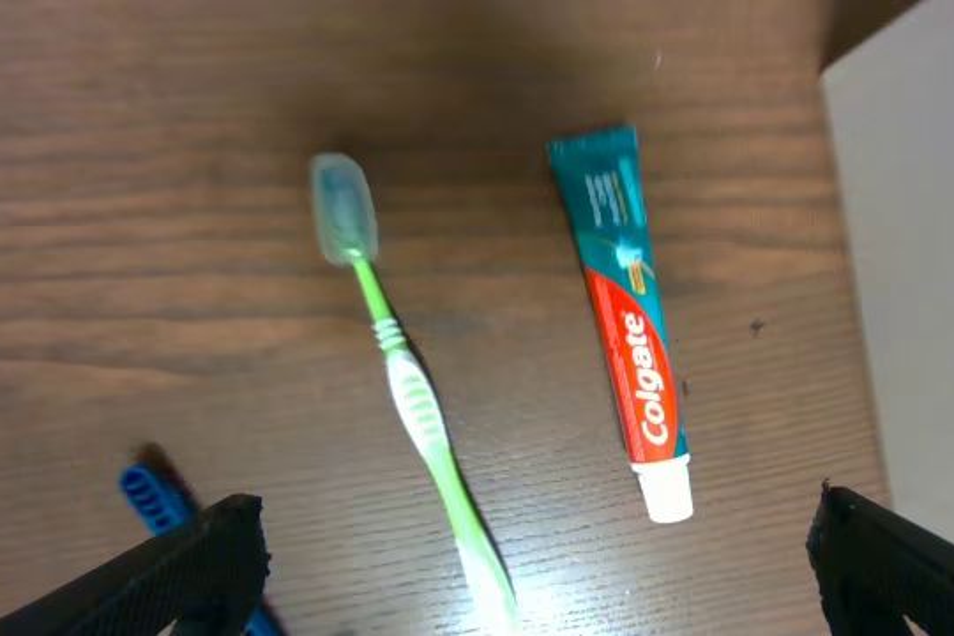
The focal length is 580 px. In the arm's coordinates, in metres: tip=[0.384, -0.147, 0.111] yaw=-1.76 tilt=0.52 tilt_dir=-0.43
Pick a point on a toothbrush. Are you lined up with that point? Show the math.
Toothbrush: pixel (340, 191)
Spot straight below the gripper: (480, 423)
Error right in the image ≈ -0.049 m
Error up in the image ≈ 0.079 m
Image right, in the arm's axes = (cos(yaw), sin(yaw)) = (cos(-1.76), sin(-1.76)) = (-0.188, -0.982)
Image up, in the arm's axes = (-sin(yaw), cos(yaw)) = (0.982, -0.188)
Move = error right × image right + error up × image up = -0.049 × (-0.188, -0.982) + 0.079 × (0.982, -0.188) = (0.087, 0.033) m
Goal = tip + move = (0.384, -0.147) + (0.087, 0.033) = (0.471, -0.114) m
Length of the move = √(0.087² + 0.033²) = 0.093 m
Lined up (within 0.02 m)? 0.093 ≥ 0.02, so no
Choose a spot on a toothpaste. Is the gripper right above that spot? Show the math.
Toothpaste: pixel (590, 158)
Spot straight below the gripper: (480, 423)
Error right in the image ≈ 0.038 m
Error up in the image ≈ 0.099 m
Image right, in the arm's axes = (cos(yaw), sin(yaw)) = (cos(-1.76), sin(-1.76)) = (-0.188, -0.982)
Image up, in the arm's axes = (-sin(yaw), cos(yaw)) = (0.982, -0.188)
Move = error right × image right + error up × image up = 0.038 × (-0.188, -0.982) + 0.099 × (0.982, -0.188) = (0.090, -0.056) m
Goal = tip + move = (0.384, -0.147) + (0.090, -0.056) = (0.474, -0.203) m
Length of the move = √(0.090² + (-0.056)²) = 0.106 m
Lined up (within 0.02 m)? 0.106 ≥ 0.02, so no
